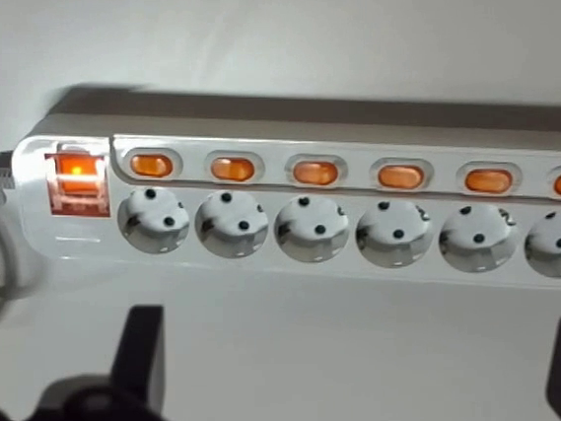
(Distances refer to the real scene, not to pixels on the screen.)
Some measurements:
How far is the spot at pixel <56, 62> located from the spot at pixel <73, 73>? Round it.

1cm

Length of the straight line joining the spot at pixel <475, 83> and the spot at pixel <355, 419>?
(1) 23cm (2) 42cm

1

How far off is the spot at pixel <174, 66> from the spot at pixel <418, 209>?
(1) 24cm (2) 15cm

2

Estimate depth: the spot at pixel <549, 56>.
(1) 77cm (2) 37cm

2

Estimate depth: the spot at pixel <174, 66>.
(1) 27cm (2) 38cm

2

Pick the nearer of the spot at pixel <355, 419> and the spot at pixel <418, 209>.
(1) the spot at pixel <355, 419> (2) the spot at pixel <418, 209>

2

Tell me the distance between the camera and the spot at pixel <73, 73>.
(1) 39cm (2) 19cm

1

